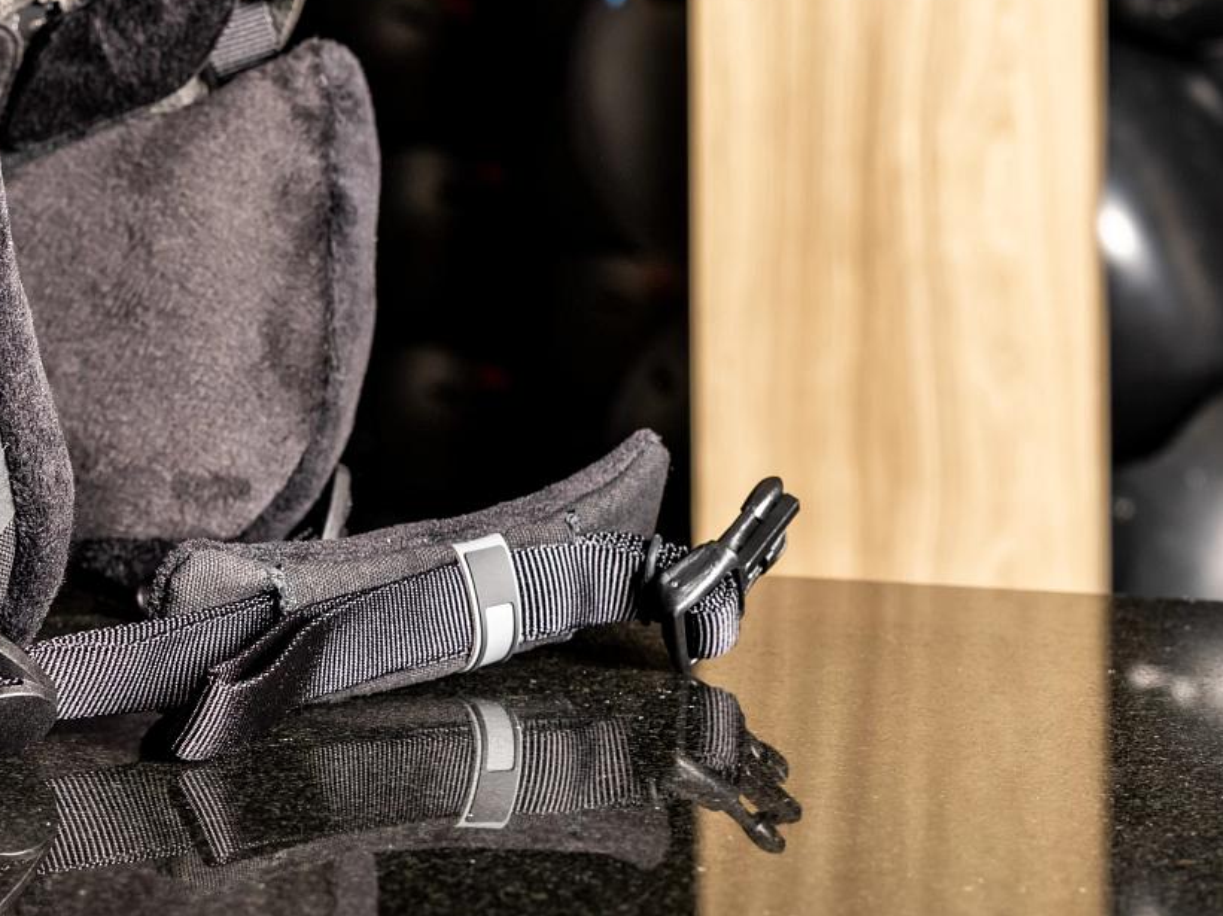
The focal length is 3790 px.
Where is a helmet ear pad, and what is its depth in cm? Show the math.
Pixel: (207, 307)
Endpoints: (143, 580), (286, 51)
Size in pixels = sqrt((286 - 143)^2 + (580 - 51)^2) = 548 px
Actual size ≈ 12.7 cm
Distance = focal length * actual size / size in pixels = 3790 * 12.7 / 548 = 87.8 cm
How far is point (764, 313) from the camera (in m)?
1.142
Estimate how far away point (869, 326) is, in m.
1.127
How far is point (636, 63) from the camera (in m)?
1.206
